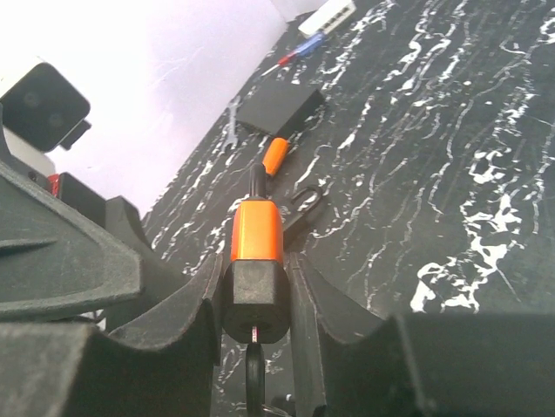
Q1. What distance separates the key seen at (x=253, y=375) from the camera, in mm? A rough figure will do. Digits only.
A1. 116

Q2. the spot at (x=456, y=72) further than 1200 mm from cam
(Y/N)
A2. N

Q3. Please report the distance between the lens and the spot at (x=128, y=92). Answer in mm. A rough figure will do. Digits only.
A3. 734

Q4. When you look at this photo, can you tell me which of the two, the spot at (x=438, y=269) or the spot at (x=85, y=71), is positioned farther away from the camera that took it?
A4. spot at (x=85, y=71)

Q5. How far off is the spot at (x=85, y=71) from the spot at (x=208, y=65), in mm? A rough figure will do. Digits only.
A5. 257

Q6. What distance separates the key seen at (x=253, y=375) from the spot at (x=456, y=72), in mm? A rough figure will do. Digits only.
A6. 475

